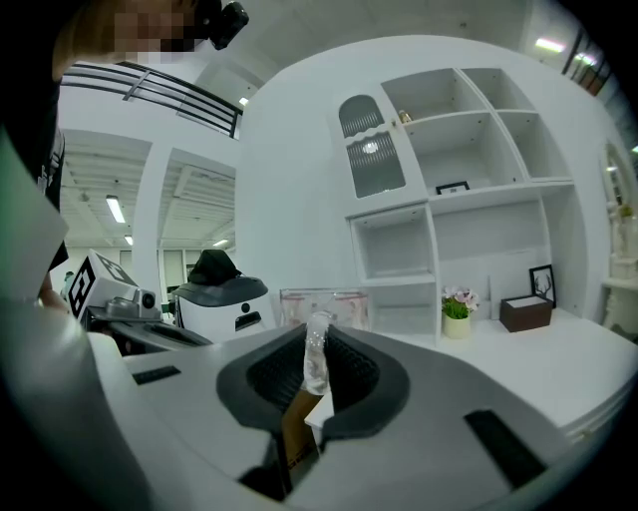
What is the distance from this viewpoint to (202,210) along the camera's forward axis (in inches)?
109.68

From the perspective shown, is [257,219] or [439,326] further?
[257,219]

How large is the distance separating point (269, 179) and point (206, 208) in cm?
255.0

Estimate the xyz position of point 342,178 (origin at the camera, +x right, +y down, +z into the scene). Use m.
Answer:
(0.088, -0.297, 0.561)

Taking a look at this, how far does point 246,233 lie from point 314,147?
994mm

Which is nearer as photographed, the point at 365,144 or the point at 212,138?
the point at 365,144

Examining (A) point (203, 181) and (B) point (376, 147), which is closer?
(B) point (376, 147)

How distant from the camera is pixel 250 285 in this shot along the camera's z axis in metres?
0.810

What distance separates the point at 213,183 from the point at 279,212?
6.129ft

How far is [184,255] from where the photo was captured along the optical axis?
5.081 metres

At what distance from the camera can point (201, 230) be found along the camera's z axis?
390.4 centimetres

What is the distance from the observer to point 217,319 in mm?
609

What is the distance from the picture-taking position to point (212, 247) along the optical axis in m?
4.988

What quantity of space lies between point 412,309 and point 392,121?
2.665ft

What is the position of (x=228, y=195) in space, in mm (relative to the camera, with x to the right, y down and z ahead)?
(-1740, -1095, 2508)

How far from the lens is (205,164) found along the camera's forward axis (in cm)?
136.2

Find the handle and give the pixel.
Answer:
(317, 357)

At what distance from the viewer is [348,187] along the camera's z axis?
1.796ft
